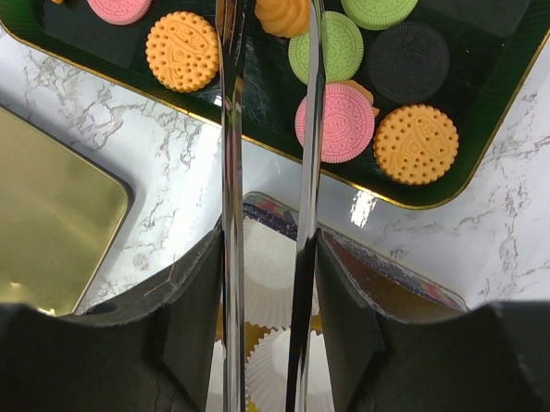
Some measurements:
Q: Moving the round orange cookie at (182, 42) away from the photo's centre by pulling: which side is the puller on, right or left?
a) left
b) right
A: a) left
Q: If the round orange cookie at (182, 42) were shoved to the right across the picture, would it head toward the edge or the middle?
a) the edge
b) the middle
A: b) the middle
